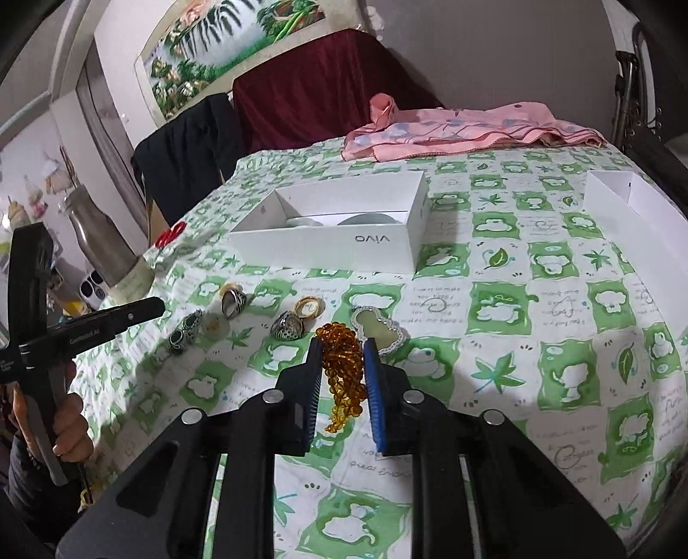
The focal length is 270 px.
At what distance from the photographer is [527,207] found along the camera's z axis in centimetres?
21.1

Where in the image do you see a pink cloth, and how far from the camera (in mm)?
[465,129], 369 mm

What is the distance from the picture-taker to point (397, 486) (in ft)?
0.31

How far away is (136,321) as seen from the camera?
0.17m

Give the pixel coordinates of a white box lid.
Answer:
(637, 232)

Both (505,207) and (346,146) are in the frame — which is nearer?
(505,207)

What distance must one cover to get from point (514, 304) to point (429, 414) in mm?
121

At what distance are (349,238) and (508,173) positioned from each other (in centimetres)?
24.2

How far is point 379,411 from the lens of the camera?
0.07m

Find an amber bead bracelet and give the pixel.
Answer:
[342,366]

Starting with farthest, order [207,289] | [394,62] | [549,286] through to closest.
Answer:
[394,62] → [207,289] → [549,286]

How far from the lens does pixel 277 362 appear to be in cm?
17.3

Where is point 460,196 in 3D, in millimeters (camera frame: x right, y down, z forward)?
(130, -93, 258)

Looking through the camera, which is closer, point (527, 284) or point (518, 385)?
point (518, 385)

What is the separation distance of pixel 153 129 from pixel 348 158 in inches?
54.20

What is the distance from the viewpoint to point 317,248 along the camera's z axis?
21.8cm

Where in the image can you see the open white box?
(344, 224)

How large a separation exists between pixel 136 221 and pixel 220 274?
2.77 metres

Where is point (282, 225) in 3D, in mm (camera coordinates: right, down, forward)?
(-75, -71, 325)

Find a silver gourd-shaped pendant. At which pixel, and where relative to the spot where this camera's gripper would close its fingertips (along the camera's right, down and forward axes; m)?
(381, 330), offset (0.024, -0.005, 0.037)

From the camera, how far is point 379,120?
0.51 meters

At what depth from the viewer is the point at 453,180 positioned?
287 mm
